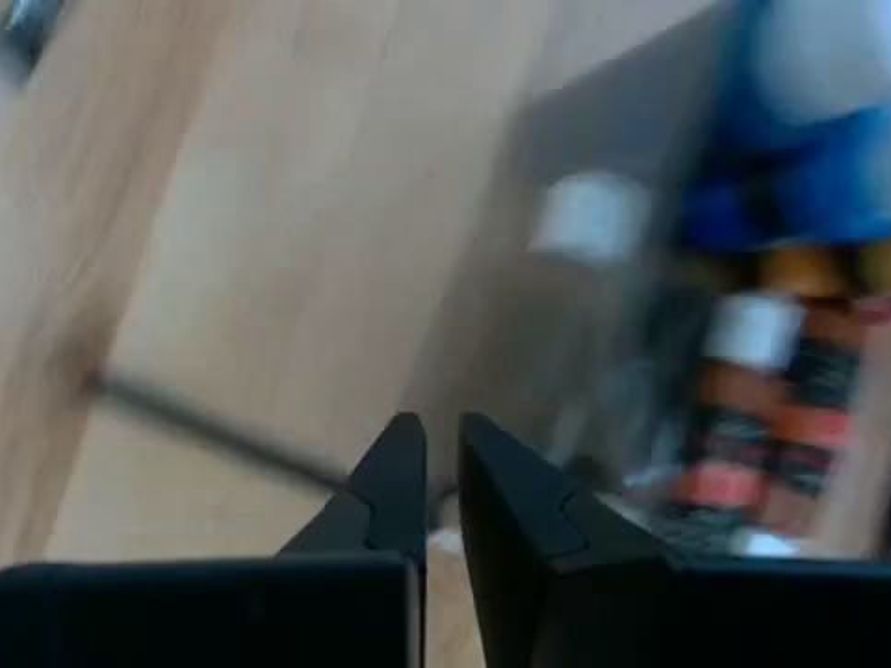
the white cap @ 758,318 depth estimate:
18 centimeters
